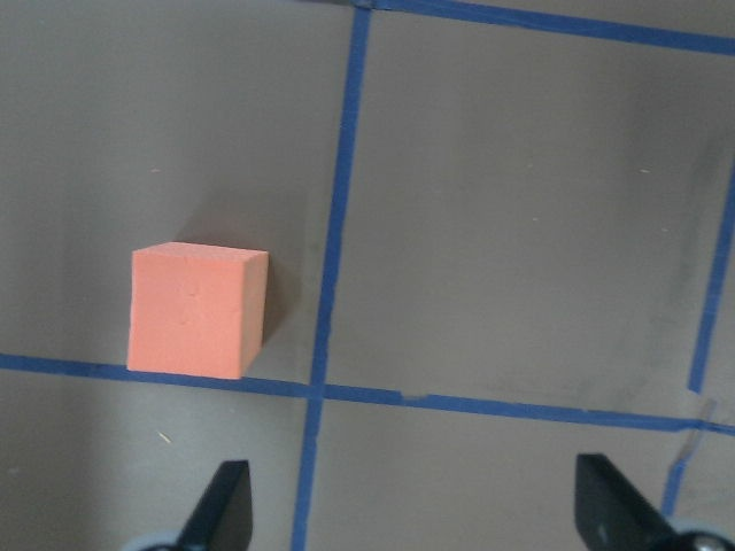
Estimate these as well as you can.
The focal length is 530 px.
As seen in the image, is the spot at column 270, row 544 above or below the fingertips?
In the image, the spot at column 270, row 544 is below the fingertips.
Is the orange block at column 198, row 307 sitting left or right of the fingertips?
Pretty sure it's left.
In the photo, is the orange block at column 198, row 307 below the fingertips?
No.
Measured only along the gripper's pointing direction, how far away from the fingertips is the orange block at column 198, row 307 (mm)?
The orange block at column 198, row 307 is 113 millimeters ahead.
